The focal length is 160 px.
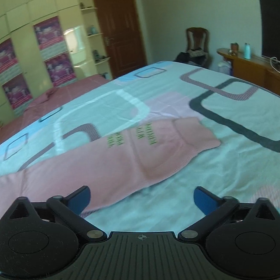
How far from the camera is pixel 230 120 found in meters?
0.265

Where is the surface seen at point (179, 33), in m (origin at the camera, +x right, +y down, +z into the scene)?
(0.619, -1.723, 2.127)

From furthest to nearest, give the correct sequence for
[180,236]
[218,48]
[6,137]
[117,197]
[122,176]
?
1. [218,48]
2. [6,137]
3. [122,176]
4. [117,197]
5. [180,236]

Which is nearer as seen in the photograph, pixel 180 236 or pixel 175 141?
pixel 180 236

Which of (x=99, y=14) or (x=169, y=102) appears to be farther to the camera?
(x=99, y=14)

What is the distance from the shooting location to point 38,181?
257 millimetres

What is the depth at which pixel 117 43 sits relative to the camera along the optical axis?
2681 millimetres

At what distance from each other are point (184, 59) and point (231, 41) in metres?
0.675

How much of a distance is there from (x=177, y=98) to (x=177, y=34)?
2491mm

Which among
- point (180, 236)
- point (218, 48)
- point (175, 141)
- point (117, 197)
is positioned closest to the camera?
point (180, 236)

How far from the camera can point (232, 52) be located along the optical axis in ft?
4.082

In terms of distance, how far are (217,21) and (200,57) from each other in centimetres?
58.8

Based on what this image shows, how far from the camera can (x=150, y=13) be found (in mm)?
2364

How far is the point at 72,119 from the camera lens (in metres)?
0.409

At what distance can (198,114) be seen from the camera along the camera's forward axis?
0.301m

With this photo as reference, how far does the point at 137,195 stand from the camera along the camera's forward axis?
204 mm

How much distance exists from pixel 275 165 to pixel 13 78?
8.933 ft

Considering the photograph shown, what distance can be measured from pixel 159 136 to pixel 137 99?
16.5 centimetres

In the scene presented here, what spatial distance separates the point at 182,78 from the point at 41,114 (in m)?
1.204

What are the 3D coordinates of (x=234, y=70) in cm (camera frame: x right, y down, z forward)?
(94.2, -72.1, 131.2)

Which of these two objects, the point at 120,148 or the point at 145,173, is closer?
the point at 145,173

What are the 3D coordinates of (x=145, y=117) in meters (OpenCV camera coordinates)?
(0.011, -0.045, 0.332)

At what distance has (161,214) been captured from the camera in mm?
176
